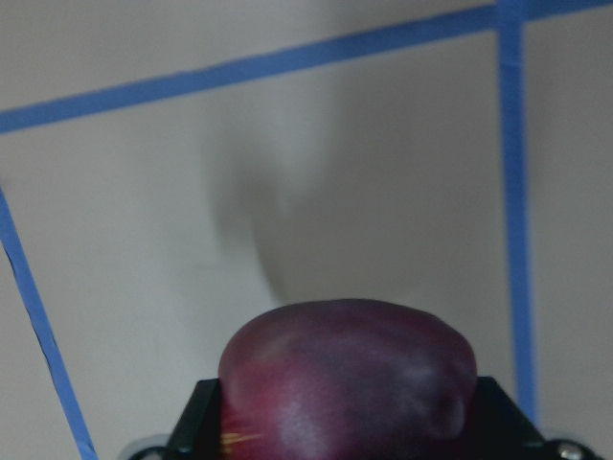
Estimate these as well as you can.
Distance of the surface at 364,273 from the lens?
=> roughly 7.9 in
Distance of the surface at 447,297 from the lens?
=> roughly 7.9 in
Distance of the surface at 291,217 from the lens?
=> roughly 7.7 in
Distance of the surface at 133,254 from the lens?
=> roughly 8.1 in
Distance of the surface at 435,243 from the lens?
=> roughly 7.6 in
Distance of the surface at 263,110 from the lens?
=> roughly 7.3 in
